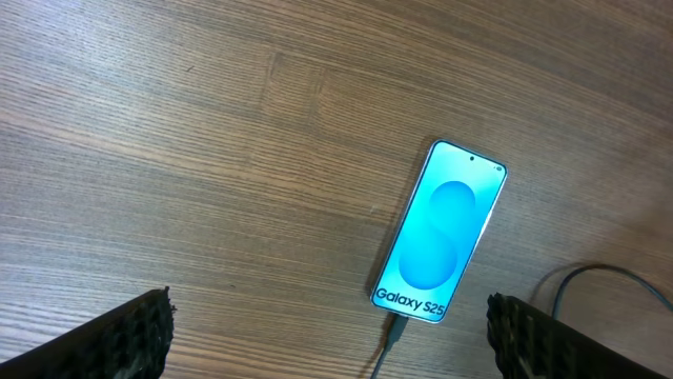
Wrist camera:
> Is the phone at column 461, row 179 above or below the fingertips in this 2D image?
above
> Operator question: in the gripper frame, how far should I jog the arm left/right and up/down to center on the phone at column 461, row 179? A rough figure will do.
10 cm to the right, 4 cm down
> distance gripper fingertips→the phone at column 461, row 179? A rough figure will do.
~21 cm
